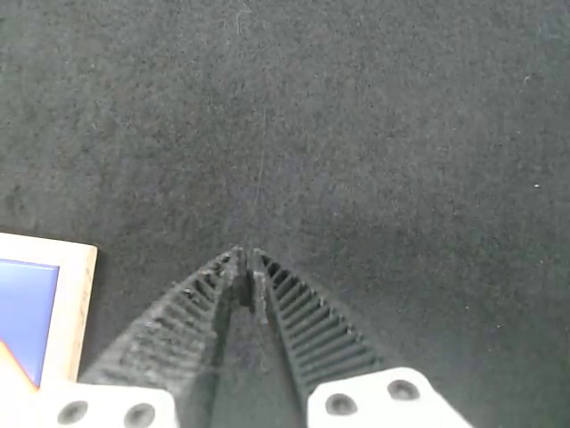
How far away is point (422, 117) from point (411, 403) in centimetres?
13.0

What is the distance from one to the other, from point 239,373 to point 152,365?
0.296 ft

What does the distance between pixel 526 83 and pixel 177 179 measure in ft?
0.513

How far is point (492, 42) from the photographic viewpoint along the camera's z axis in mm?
177

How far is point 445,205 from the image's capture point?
0.171m

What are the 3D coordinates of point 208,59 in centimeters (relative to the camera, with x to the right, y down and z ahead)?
(-3.1, -6.5, 17.8)

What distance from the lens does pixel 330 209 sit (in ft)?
0.563

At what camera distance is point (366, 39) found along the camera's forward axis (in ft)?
0.583

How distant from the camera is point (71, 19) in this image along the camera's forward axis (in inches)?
7.13

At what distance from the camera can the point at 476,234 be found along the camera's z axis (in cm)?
17.0

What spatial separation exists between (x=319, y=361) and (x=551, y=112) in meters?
0.158

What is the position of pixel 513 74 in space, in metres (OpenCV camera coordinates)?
(0.101, -0.058, 0.176)

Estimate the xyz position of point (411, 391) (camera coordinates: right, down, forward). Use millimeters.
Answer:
(25, 35, 78)

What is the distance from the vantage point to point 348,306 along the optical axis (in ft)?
0.551

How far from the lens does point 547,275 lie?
0.168 meters

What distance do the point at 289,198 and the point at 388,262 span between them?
1.94 inches

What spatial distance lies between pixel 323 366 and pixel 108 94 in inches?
5.92

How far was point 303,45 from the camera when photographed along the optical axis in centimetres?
17.8
